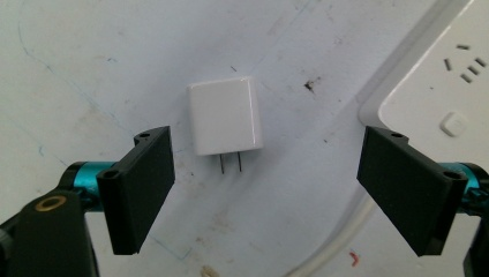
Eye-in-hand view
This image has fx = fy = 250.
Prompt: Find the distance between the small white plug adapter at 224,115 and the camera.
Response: 16.3 cm

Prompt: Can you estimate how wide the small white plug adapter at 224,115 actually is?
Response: 4.5 cm

